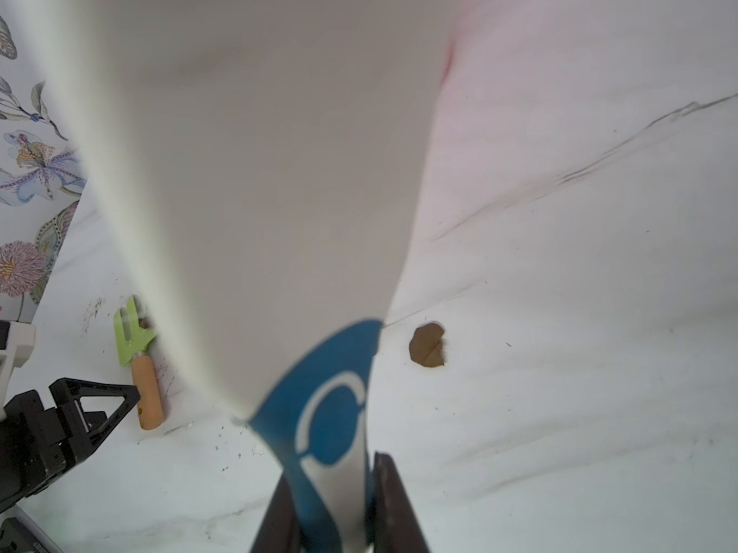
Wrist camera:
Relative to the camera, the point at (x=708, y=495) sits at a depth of 223 mm.
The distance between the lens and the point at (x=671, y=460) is 232 mm.
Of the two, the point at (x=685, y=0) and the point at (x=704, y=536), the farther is the point at (x=685, y=0).
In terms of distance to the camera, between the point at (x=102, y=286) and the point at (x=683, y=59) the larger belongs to the point at (x=102, y=286).
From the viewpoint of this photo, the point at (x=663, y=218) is 270 mm away.
